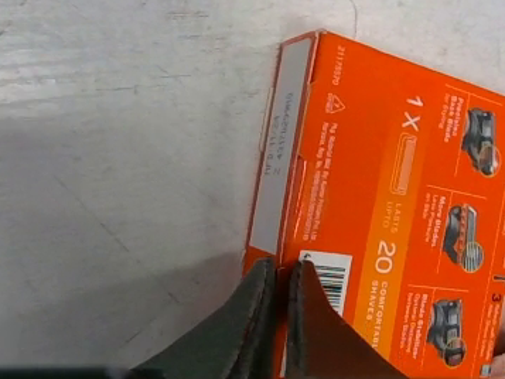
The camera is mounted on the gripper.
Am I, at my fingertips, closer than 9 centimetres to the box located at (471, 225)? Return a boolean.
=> true
